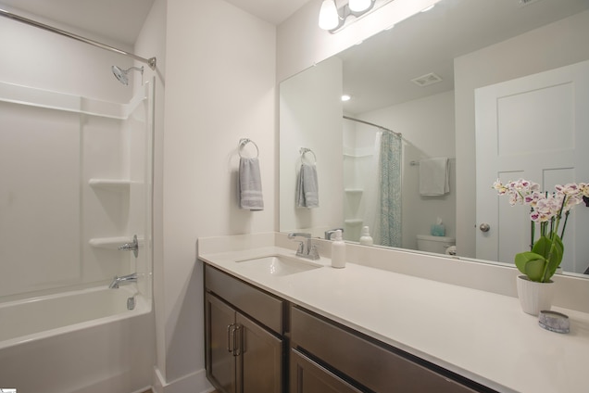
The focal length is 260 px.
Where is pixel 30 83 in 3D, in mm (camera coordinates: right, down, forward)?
(-1999, -850, 1967)

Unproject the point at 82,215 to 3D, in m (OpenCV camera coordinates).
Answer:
(-1.74, 0.16, 2.14)

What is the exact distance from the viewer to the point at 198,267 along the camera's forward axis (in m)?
1.66

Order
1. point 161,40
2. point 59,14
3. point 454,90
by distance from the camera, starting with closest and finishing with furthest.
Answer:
point 454,90, point 161,40, point 59,14

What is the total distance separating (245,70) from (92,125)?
1420 mm

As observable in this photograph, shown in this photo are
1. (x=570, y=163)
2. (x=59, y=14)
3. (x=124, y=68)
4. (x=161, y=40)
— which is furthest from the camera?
(x=124, y=68)

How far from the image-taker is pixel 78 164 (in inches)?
83.8

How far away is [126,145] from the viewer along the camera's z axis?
2.32m

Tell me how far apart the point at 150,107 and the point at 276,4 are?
1112 millimetres

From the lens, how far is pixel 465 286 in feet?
3.51

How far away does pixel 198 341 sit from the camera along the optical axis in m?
1.64

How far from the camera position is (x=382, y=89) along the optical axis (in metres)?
1.41

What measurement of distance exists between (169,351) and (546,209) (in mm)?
1884

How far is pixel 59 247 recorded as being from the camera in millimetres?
2034

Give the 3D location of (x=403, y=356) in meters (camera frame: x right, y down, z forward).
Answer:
(0.27, 0.40, 0.66)

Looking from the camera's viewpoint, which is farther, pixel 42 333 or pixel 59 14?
pixel 59 14

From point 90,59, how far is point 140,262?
5.88 feet

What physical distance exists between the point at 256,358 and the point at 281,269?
23.0 inches

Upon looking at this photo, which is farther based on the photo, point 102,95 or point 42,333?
point 102,95

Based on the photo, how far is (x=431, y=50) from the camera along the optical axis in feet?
4.05

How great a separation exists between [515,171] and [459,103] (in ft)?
1.17

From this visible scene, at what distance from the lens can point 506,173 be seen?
997 millimetres

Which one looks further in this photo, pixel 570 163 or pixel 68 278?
pixel 68 278
